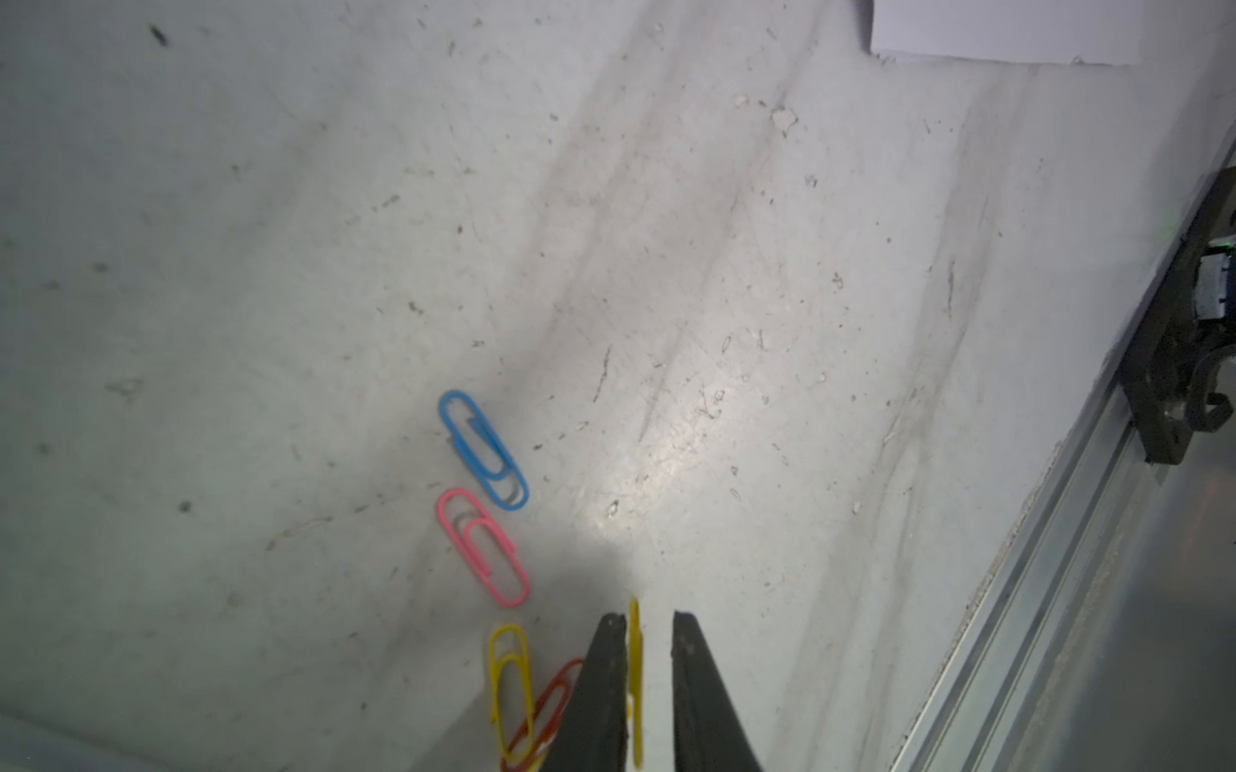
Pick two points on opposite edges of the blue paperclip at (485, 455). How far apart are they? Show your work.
Actual size ≈ 2.8 cm
Edge pixels: (445, 394), (520, 508)
Size in pixels = √((520 − 445)² + (508 − 394)²) = 136 px
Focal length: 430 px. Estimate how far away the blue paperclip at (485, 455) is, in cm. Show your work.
Depth = focal length × actual size ÷ size in pixels = 430 × 2.8 ÷ 136 = 8.9 cm
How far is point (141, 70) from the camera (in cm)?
7.0
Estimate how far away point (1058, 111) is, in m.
0.191
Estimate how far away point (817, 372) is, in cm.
13.6
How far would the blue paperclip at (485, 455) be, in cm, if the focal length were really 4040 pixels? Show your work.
Depth = focal length × actual size ÷ size in pixels = 4040 × 2.8 ÷ 136 = 83.2 cm
